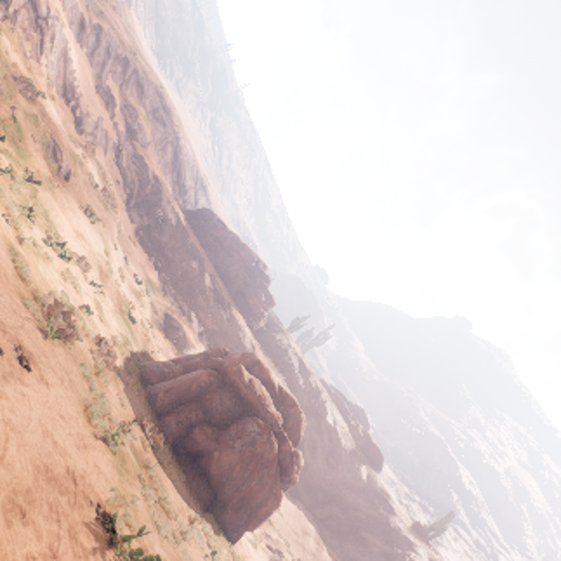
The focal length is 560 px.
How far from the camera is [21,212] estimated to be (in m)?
18.4

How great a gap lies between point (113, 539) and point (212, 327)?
38296mm

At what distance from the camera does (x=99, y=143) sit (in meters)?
41.8

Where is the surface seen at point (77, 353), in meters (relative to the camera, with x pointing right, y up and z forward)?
(-5.61, -1.91, 15.75)

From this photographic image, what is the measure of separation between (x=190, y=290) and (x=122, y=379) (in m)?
27.1

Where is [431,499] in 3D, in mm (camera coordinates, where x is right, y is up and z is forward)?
(19961, -28329, 76614)

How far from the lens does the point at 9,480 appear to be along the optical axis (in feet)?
24.3

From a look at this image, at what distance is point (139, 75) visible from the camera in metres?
53.6

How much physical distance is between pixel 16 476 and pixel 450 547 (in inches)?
2796

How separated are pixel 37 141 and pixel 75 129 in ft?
39.1

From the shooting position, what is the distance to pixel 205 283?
1915 inches

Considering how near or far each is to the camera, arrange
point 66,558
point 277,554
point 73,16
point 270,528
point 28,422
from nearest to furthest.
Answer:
point 66,558 < point 28,422 < point 277,554 < point 270,528 < point 73,16

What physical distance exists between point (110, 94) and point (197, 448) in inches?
1369

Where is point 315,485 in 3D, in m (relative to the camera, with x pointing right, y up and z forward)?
(3.13, -18.02, 52.15)

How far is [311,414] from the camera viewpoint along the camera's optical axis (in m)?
56.4

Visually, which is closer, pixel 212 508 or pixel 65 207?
pixel 212 508

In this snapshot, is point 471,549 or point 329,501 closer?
point 329,501

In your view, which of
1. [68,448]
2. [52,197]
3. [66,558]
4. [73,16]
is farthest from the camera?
[73,16]

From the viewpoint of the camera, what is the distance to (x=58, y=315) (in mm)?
14086

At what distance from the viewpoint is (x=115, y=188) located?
4286 cm

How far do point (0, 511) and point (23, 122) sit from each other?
900 inches

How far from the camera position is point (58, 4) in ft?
117
